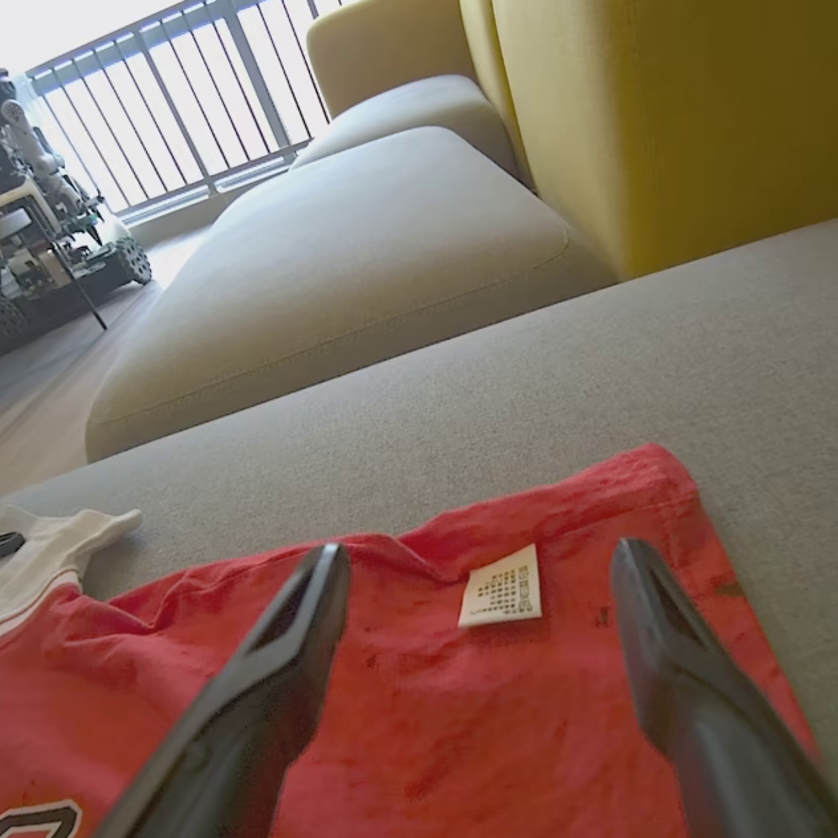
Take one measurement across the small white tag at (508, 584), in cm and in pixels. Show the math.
Actual size ~ 2.3 cm
Endpoints: (466, 590), (537, 581)
Size in the image = sqrt((537 - 466)**2 + (590 - 581)**2) = 72 px
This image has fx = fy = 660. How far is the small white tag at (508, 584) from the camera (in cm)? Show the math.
Depth = focal length * actual size / size in the image = 660 * 2.3 / 72 = 21.1 cm
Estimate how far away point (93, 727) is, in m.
0.220
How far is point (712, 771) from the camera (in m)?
0.072
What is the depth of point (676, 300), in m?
0.367
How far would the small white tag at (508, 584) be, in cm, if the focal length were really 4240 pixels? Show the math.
Depth = focal length * actual size / size in the image = 4240 * 2.3 / 72 = 135.4 cm
